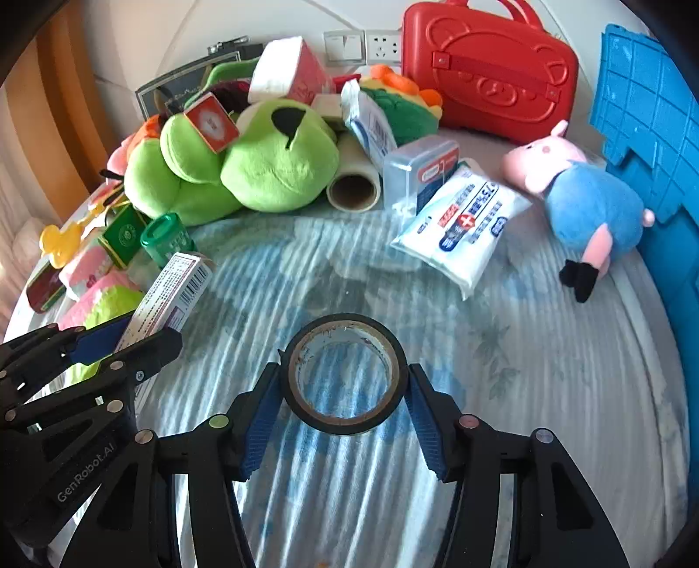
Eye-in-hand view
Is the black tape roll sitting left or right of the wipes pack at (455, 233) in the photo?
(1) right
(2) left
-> (2)
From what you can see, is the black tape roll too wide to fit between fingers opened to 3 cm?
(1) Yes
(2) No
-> (1)
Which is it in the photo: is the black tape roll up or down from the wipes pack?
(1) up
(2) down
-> (2)
